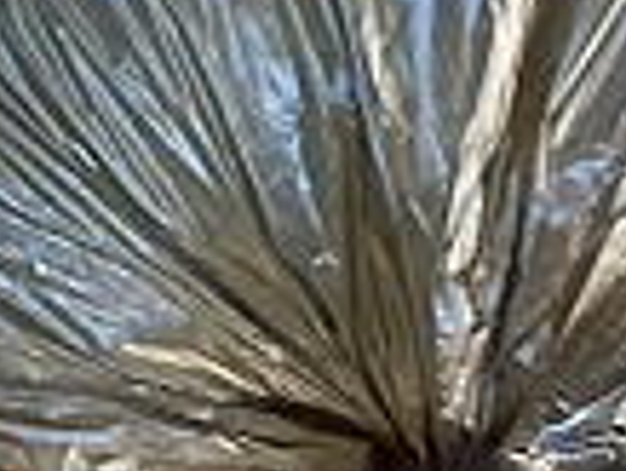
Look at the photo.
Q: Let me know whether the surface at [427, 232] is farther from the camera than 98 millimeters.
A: Yes
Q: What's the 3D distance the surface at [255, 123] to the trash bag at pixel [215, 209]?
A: 24 millimeters
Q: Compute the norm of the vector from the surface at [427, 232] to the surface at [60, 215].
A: 94 millimeters
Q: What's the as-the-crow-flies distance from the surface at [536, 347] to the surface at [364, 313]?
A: 44 millimeters
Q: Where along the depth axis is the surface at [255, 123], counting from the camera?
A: 128 millimeters
